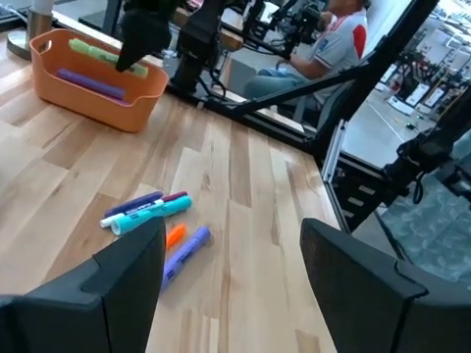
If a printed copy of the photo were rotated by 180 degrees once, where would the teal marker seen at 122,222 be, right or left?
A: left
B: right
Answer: B: right
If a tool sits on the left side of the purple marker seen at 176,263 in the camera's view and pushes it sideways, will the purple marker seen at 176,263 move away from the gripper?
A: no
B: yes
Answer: A: no
